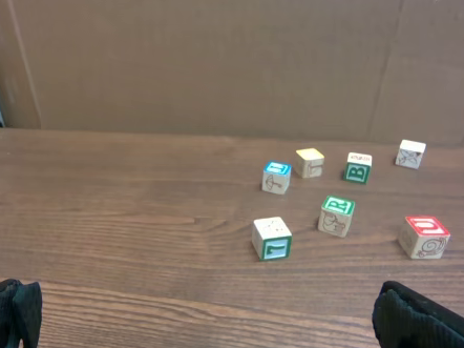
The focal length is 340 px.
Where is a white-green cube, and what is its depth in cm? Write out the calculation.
Pixel: (272, 237)
Opposite edges: (269, 217), (274, 259)
Apparent size = √((274 - 269)² + (259 - 217)²) = 42 px
Actual size ≈ 4.2 cm
Distance = focal length · actual size / apparent size = 340 · 4.2 / 42 = 34.0 cm
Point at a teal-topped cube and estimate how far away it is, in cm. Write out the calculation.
Pixel: (358, 162)
Opposite edges: (355, 182), (361, 153)
Apparent size = √((361 - 355)² + (182 - 153)²) = 30 px
Actual size ≈ 4.0 cm
Distance = focal length · actual size / apparent size = 340 · 4.0 / 30 = 45.3 cm
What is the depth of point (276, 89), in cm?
59.0
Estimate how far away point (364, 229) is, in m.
0.383
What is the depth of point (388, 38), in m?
0.509
